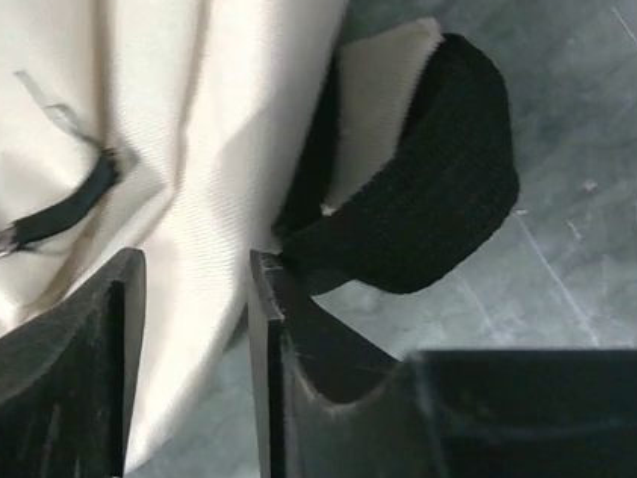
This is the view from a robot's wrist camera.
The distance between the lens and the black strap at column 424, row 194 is 14.3 cm.
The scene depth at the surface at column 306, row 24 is 14.7 cm.
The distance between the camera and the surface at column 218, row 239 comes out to 16.4 cm.
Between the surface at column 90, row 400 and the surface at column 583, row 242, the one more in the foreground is the surface at column 90, row 400.
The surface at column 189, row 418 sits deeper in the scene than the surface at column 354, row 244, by 12.3 cm.
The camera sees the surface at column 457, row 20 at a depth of 17.8 cm.
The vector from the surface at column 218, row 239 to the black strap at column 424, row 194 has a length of 5.3 cm.
